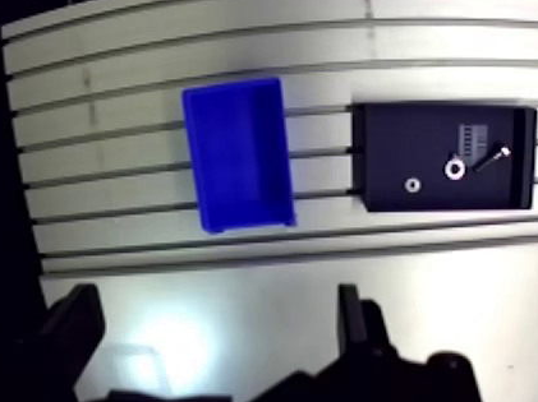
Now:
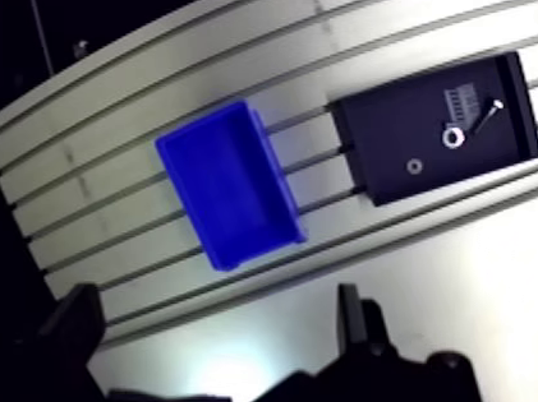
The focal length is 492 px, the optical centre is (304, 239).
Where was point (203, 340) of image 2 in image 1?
[166, 294]
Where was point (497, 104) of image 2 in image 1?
[504, 150]
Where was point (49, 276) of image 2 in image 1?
[30, 191]
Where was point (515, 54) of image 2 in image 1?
[534, 111]
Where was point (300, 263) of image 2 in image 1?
[280, 245]
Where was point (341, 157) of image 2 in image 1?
[348, 157]
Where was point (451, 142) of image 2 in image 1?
[452, 173]
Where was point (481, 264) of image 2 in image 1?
[446, 292]
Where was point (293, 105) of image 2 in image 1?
[317, 96]
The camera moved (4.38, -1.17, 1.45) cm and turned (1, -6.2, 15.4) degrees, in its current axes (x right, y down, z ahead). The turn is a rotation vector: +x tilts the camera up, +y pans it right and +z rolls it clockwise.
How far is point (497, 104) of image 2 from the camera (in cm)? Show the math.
In image 1: (504, 150)
Lens distortion: too large to triangulate
Depth ≈ 50.3 cm
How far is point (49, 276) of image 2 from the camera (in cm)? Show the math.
In image 1: (30, 191)
Lens distortion: too large to triangulate
Depth ≈ 60.6 cm
